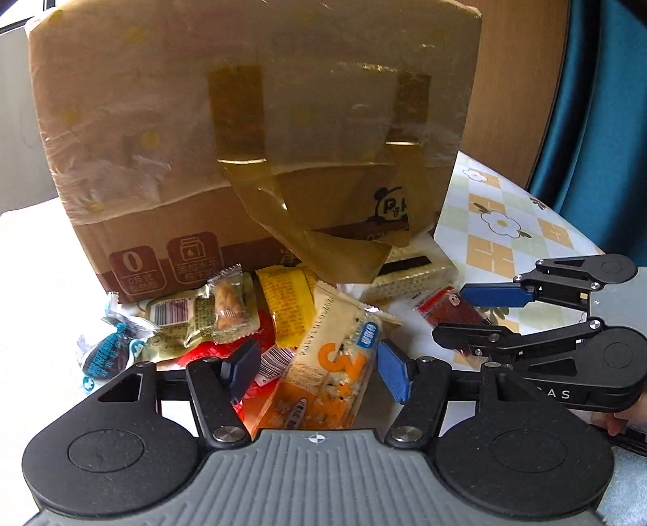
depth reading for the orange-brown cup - Orange-brown cup not visible
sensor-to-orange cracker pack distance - 12.6 centimetres
